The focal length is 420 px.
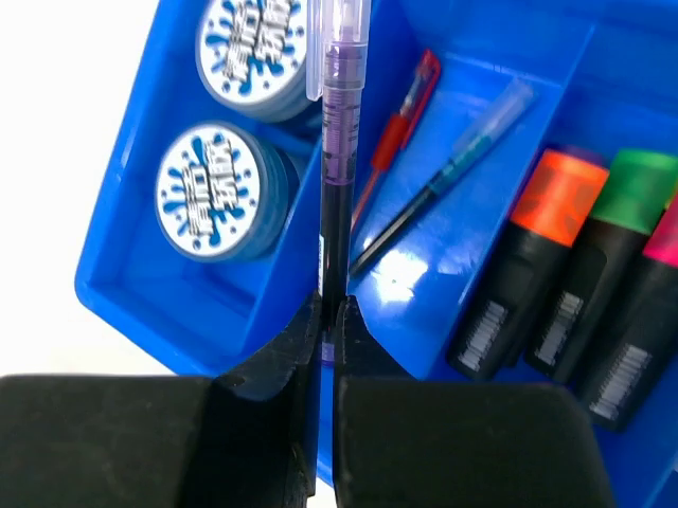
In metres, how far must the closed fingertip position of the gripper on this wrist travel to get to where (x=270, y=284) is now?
0.053

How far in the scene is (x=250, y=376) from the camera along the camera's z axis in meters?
0.078

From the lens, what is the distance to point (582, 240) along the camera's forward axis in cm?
17.9

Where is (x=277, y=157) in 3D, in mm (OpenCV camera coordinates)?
(-33, -43, 191)

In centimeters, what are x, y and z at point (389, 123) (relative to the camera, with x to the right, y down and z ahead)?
(2.2, -6.7, 21.9)

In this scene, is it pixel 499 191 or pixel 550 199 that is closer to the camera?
pixel 550 199

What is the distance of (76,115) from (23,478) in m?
0.376

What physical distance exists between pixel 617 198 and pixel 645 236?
0.019m

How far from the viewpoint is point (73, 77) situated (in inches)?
12.93

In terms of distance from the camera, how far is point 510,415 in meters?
0.032

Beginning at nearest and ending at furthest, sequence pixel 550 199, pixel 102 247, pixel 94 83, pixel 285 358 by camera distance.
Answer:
1. pixel 285 358
2. pixel 550 199
3. pixel 102 247
4. pixel 94 83

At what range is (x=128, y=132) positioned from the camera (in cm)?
19.4

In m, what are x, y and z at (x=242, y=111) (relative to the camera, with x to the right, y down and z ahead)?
(-0.048, -0.062, 0.185)

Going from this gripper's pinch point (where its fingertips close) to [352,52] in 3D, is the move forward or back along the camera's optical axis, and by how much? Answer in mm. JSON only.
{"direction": "back", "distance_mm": 50}

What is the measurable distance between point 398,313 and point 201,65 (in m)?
0.157

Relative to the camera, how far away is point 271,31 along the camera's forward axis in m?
0.174

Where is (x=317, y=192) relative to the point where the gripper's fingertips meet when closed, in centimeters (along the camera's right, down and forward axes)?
(-0.9, -4.7, 4.5)

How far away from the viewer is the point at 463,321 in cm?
19.0

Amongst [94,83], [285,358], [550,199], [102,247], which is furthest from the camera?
[94,83]

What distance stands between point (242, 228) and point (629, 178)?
0.541 feet

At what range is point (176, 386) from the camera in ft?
0.110

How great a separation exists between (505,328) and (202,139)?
15.9 centimetres

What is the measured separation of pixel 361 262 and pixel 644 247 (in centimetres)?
13.0

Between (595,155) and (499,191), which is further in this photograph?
(499,191)

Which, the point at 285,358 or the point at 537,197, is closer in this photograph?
the point at 285,358

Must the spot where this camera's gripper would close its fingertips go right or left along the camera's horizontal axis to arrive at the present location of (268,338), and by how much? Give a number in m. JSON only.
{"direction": "left", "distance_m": 0.034}

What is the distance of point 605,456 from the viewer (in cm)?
17.5
